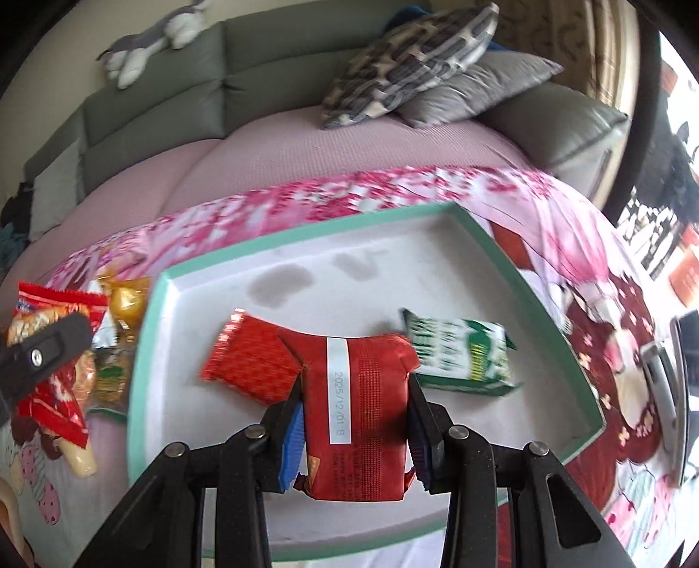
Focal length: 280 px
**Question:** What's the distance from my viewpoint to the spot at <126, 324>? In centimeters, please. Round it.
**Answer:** 20

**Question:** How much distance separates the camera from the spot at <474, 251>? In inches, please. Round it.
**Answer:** 9

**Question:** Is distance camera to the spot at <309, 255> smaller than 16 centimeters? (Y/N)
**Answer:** N

